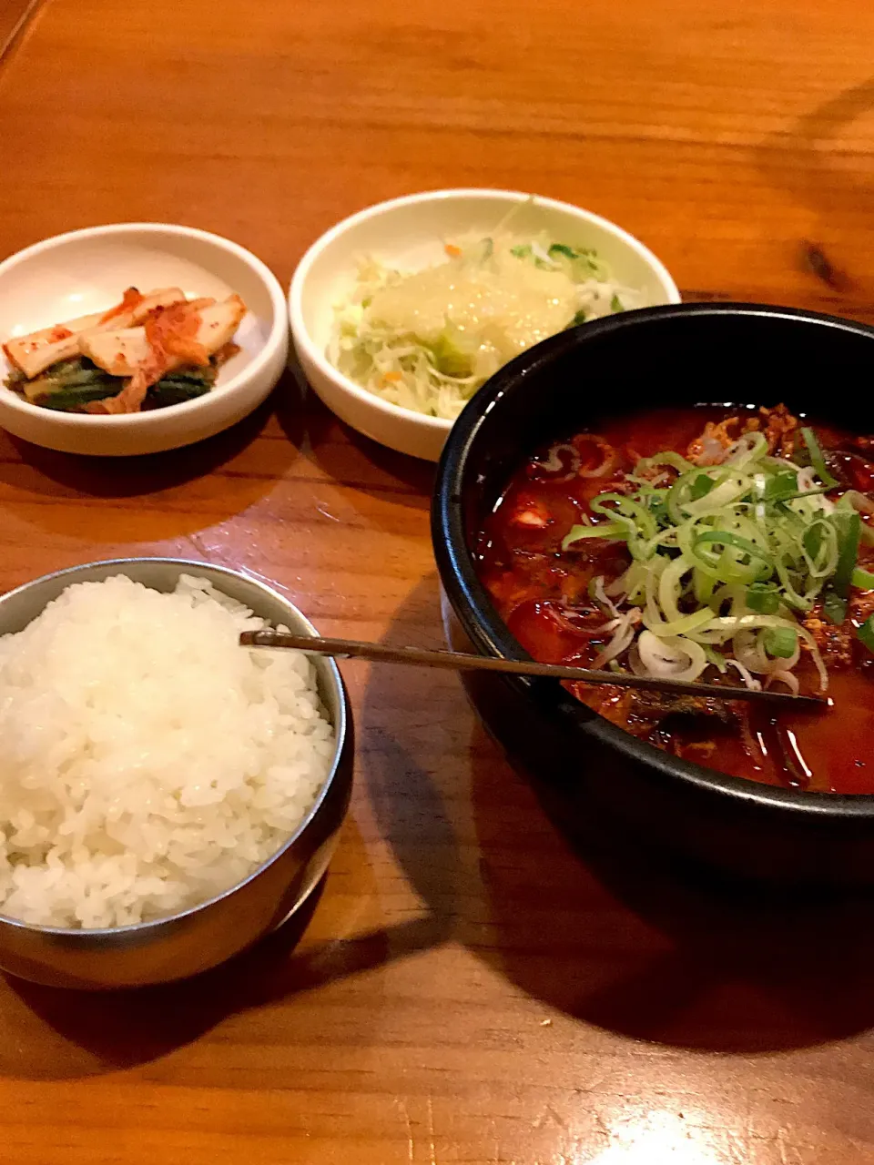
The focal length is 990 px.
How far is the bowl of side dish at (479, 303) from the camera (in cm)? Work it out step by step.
Endpoints: (322, 402), (602, 217)
True size ≈ 11.8 cm
Size in the image = √((602 − 322)² + (402 − 217)²) = 336 px
Distance = focal length × true size / size in the image = 990 × 11.8 / 336 = 34.8 cm
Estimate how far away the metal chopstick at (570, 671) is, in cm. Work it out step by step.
Endpoints: (239, 638), (826, 705)
True size ≈ 9.5 cm
Size in the image = √((826 − 239)² + (705 − 638)²) = 591 px
Distance = focal length × true size / size in the image = 990 × 9.5 / 591 = 15.9 cm
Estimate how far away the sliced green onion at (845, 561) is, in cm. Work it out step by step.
Endpoints: (850, 513), (834, 623)
True size ≈ 2.5 cm
Size in the image = √((850 − 834)² + (623 − 513)²) = 111 px
Distance = focal length × true size / size in the image = 990 × 2.5 / 111 = 22.3 cm
